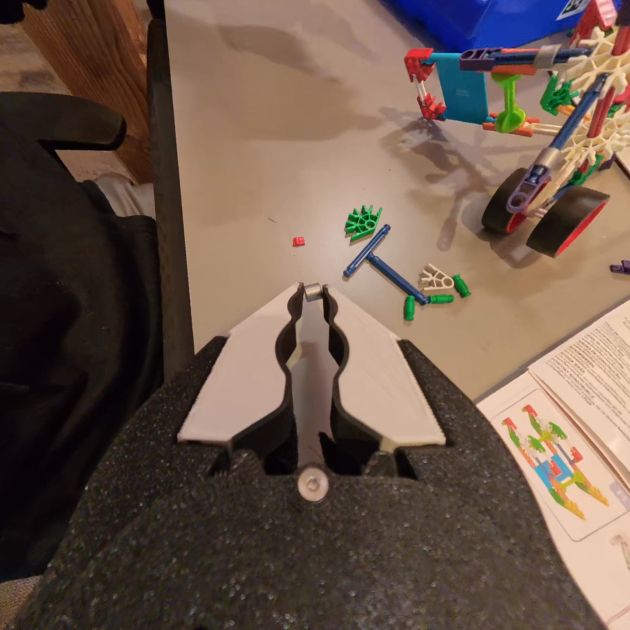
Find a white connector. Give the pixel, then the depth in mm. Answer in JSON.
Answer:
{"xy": [434, 280], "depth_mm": 194}

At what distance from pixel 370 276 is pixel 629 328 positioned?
182 millimetres

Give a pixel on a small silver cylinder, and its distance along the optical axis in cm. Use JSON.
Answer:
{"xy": [313, 292], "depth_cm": 14.7}

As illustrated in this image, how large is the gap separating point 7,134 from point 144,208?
5.04 inches

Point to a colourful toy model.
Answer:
[545,119]

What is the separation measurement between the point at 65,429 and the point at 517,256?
35.6 cm

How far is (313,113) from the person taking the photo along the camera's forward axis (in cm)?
25.0

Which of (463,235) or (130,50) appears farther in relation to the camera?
(130,50)

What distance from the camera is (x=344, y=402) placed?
72 mm

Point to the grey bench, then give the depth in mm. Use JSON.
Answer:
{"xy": [273, 136], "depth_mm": 239}

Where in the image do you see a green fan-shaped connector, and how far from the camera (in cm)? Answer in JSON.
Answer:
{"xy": [362, 222], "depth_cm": 21.1}

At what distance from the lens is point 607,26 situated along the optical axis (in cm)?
13.3

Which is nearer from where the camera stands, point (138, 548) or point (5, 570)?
point (138, 548)

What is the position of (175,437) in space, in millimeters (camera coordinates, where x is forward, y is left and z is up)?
(63, 33, -29)

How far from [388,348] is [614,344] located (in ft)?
0.66

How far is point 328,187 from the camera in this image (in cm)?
22.3

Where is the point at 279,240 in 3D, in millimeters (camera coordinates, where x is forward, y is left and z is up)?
(206, 28, 58)

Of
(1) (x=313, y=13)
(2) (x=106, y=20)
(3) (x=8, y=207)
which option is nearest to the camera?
(3) (x=8, y=207)

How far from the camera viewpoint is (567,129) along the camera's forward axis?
13.6 cm

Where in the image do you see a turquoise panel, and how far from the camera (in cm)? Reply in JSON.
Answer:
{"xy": [462, 90], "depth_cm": 20.6}

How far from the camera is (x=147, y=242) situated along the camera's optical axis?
27.6 cm

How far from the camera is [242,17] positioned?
0.955 ft

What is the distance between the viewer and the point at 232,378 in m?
0.08
